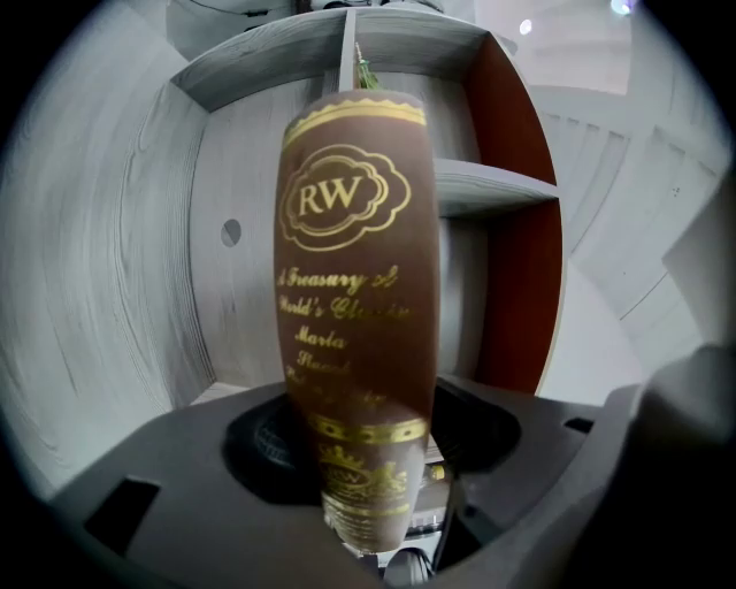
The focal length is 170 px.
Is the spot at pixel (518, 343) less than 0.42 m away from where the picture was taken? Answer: Yes
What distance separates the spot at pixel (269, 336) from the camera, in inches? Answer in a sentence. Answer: The camera sees the spot at pixel (269, 336) at a depth of 10.5 in.
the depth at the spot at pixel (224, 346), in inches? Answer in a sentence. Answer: Seen from the camera, the spot at pixel (224, 346) lies at a depth of 10.6 in.
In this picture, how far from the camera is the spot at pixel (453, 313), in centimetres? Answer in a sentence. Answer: The spot at pixel (453, 313) is at a depth of 26.4 cm.
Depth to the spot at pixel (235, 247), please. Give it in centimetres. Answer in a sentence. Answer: The distance between the lens and the spot at pixel (235, 247) is 24.1 cm.
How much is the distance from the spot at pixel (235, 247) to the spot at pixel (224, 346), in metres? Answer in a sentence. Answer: The spot at pixel (235, 247) and the spot at pixel (224, 346) are 0.190 m apart.
